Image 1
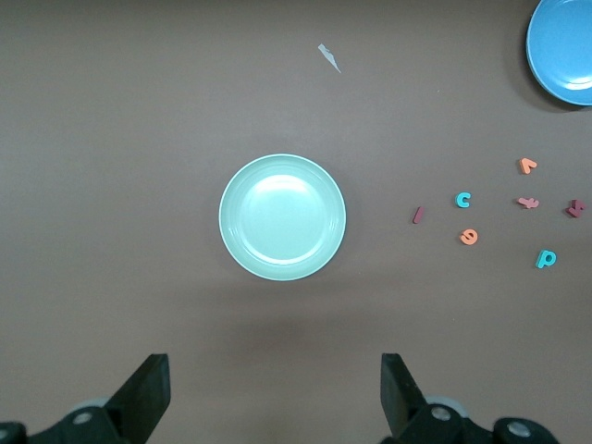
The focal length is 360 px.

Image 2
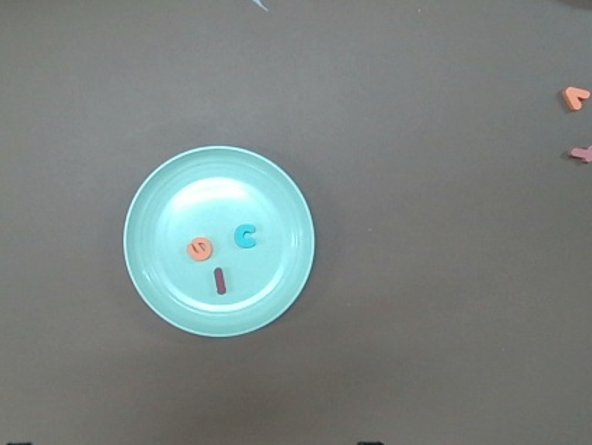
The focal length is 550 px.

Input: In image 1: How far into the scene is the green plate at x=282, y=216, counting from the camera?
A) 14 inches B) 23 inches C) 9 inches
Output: B)
